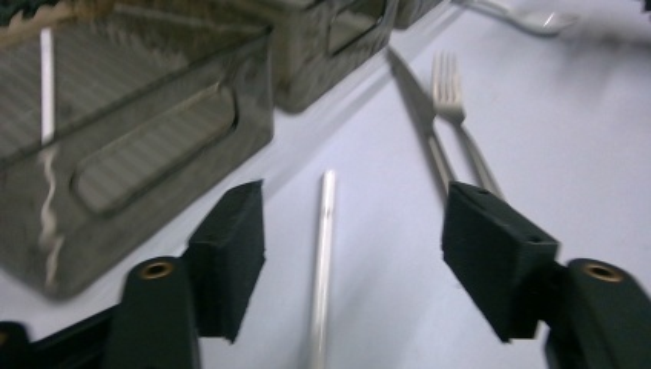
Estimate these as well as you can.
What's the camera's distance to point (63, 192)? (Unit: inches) Close to 4.9 in.
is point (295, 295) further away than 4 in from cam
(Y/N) Y
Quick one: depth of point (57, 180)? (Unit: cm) Estimated at 12.1 cm.
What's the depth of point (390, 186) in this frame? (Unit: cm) I'd say 21.3 cm.
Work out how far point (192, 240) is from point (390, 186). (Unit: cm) My estimate is 16.0 cm.
